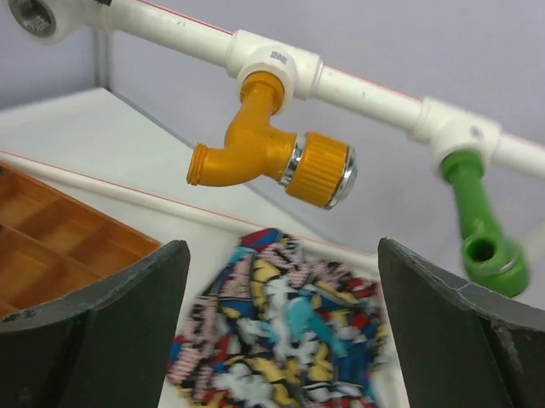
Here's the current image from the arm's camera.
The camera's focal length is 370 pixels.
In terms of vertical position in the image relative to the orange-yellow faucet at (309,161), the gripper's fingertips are further down.
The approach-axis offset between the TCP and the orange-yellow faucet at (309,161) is 2.1 inches.
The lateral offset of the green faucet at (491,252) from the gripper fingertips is 4.6 inches right.
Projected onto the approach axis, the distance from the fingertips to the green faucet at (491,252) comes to 1.0 inches.
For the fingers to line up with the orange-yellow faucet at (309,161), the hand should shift 0.5 inches right.
